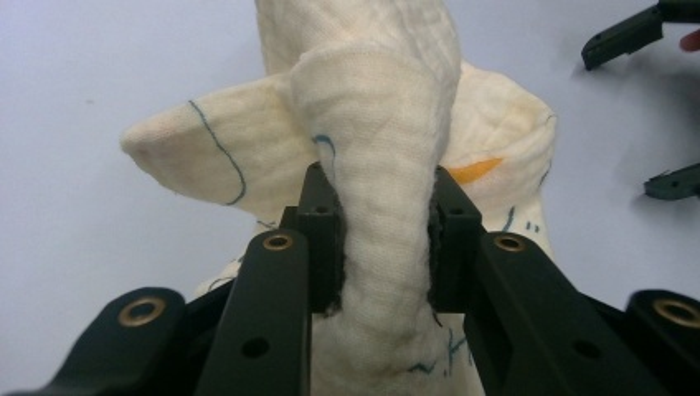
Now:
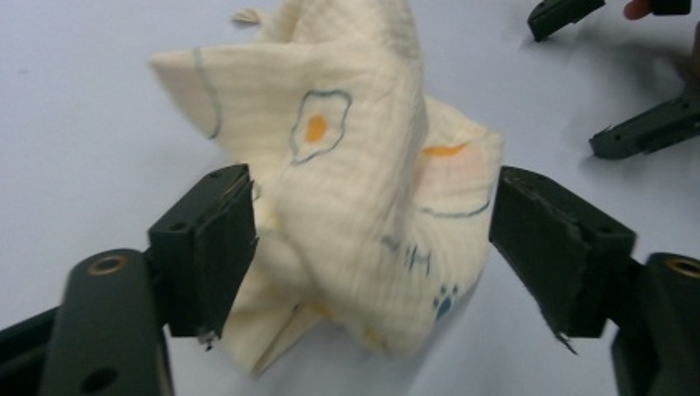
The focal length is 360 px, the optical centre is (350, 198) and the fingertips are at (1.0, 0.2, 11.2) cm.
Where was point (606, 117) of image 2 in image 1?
[660, 155]
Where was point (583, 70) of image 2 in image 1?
[635, 100]
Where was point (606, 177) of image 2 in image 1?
[658, 217]
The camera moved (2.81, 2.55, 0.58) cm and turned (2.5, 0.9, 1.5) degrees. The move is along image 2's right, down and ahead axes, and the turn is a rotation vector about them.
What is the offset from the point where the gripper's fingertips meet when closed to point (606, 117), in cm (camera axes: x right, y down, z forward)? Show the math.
In image 1: (660, 155)
Lens distortion: small
With the camera's turn undone = (660, 155) rotated by (-2.5, -0.9, -1.5) degrees = (648, 163)
Disparity in y = 163 - 117 = 46 px
Pixels from centre = 163 - 198 = -35 px
Depth = (focal length * move down - pixels from centre * move ahead) / disparity = (360 * 2.55 - (-35) * 0.58) / 46 = (918 - (-20.3)) / 46 = 938.3 / 46 = 20.4 cm
Right of the camera ≈ 14.7 cm
Down from the camera ≈ -4.6 cm
Offset = (right, down, depth) - fingertips = (14.7, -4.6, 20.4) - (1.0, 0.2, 11.2) = (13.7, -4.8, 9.2) cm
Would closing now pinch that exact spot? no
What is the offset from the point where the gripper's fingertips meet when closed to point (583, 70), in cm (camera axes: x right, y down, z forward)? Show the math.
In image 1: (635, 100)
Lens distortion: small
With the camera's turn undone = (635, 100) rotated by (-2.5, -0.9, -1.5) degrees = (620, 111)
Disparity in y = 111 - 70 = 41 px
Pixels from centre = 111 - 198 = -87 px
Depth = (focal length * move down - pixels from centre * move ahead) / disparity = (360 * 2.55 - (-87) * 0.58) / 41 = (918 - (-50.46)) / 41 = 968.46 / 41 = 23.6 cm
Right of the camera ≈ 15.5 cm
Down from the camera ≈ -8.5 cm
Offset = (right, down, depth) - fingertips = (15.5, -8.5, 23.6) - (1.0, 0.2, 11.2) = (14.5, -8.7, 12.4) cm
Would closing now pinch that exact spot? no
